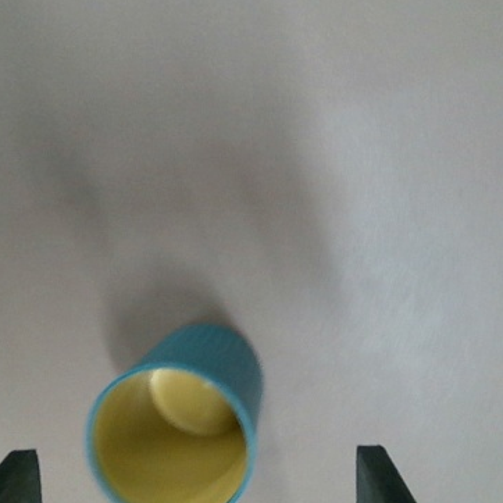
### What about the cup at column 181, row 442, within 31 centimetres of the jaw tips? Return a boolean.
True

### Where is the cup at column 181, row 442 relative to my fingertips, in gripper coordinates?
1.9 centimetres to the left / 6.7 centimetres down / 15.0 centimetres forward

